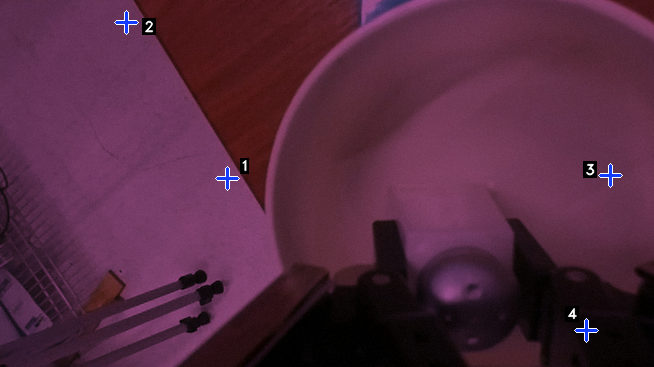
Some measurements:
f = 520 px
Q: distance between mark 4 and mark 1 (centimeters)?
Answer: 101.6 cm.
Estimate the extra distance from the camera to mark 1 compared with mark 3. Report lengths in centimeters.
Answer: 90.7 cm.
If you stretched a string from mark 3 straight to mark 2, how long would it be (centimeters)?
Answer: 110.8 cm.
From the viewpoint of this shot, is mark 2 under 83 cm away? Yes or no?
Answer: No.
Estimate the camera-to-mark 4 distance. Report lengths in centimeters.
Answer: 9.7 cm.
